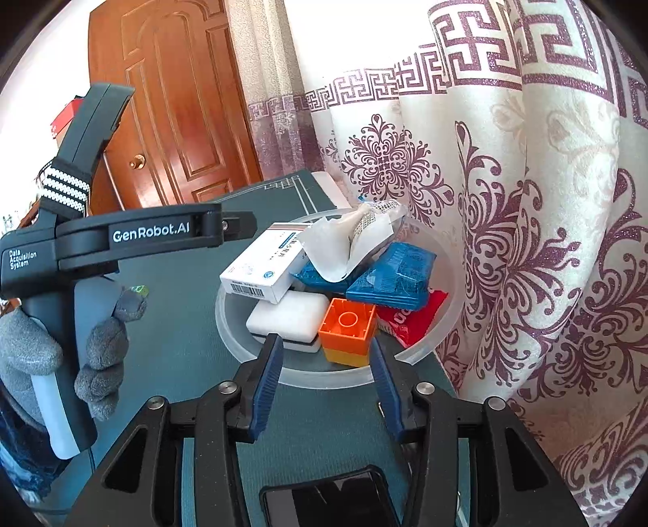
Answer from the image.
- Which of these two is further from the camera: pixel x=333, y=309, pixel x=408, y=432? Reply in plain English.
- Probably pixel x=333, y=309.
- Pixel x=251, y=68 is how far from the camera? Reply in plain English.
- I'd estimate 45.3 cm.
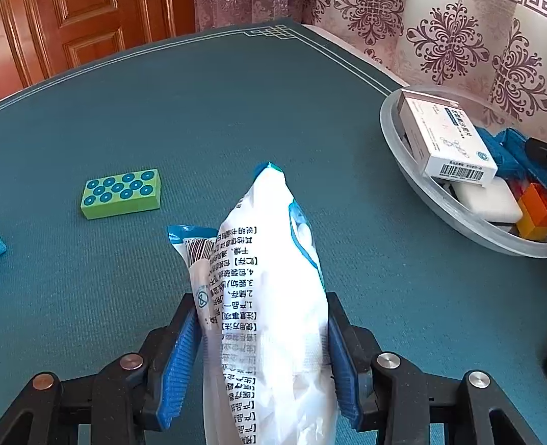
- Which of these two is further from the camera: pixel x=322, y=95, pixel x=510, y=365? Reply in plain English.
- Probably pixel x=322, y=95.
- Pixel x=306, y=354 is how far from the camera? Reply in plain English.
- I'd estimate 8.5 cm.
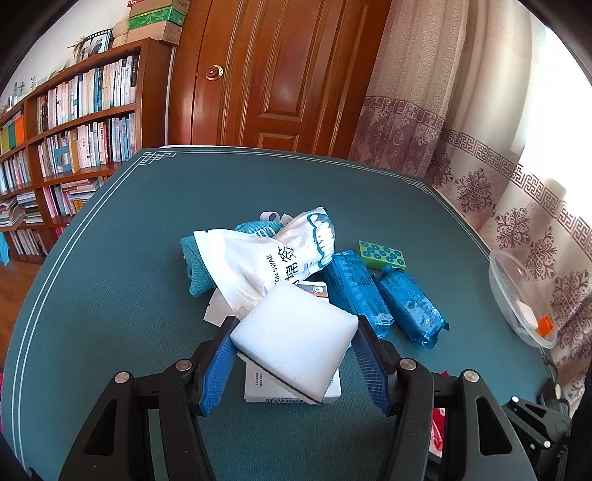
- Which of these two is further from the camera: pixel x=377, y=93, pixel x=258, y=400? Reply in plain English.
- Probably pixel x=377, y=93.
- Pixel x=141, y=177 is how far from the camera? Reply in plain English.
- I'd estimate 31.2 cm.
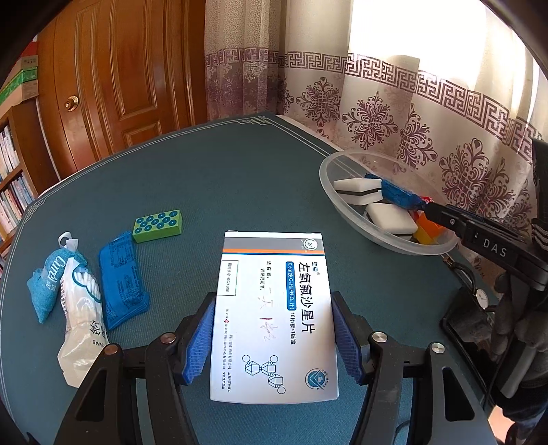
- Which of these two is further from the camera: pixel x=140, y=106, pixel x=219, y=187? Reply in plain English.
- Probably pixel x=140, y=106.
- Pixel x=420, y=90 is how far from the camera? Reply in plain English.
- I'd estimate 22.0 cm.
